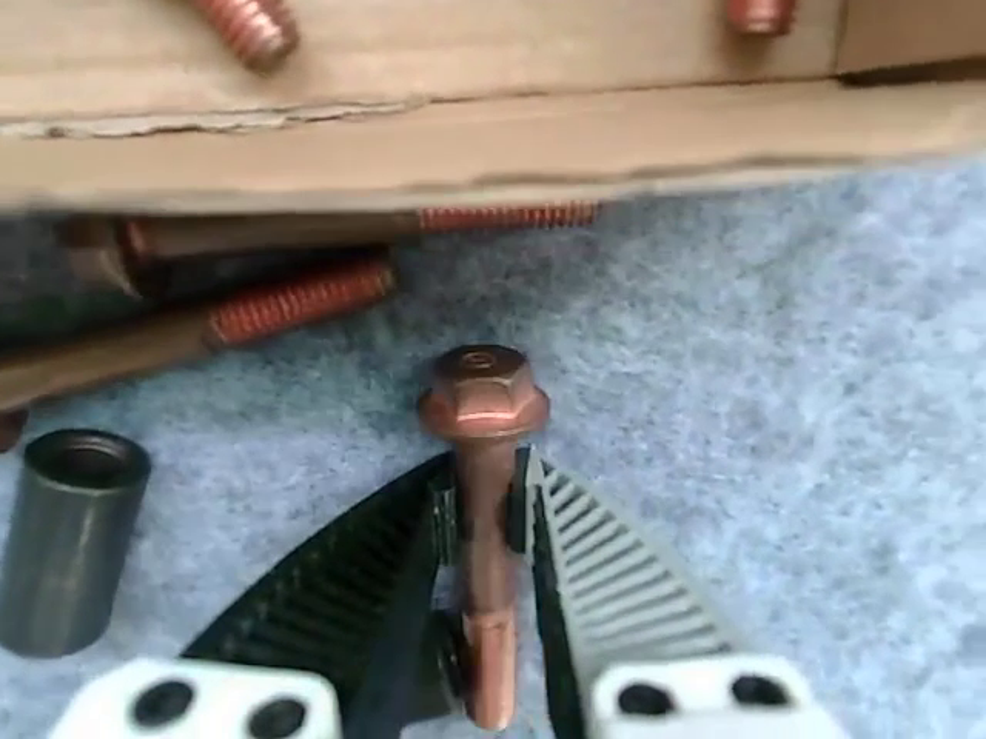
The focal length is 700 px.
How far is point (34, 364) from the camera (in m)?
0.12
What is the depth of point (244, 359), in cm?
13.3
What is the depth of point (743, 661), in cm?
7.7
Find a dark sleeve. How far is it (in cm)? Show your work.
Pixel: (70, 522)
Opposite edges: (48, 657), (93, 430)
Apparent span = sqrt((93 - 48)**2 + (657 - 430)**2) = 231 px
True span ~ 4.4 cm
Depth = focal length * true span / apparent span = 700 * 4.4 / 231 = 13.3 cm
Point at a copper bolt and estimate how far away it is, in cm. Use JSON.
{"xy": [481, 397], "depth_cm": 11.1}
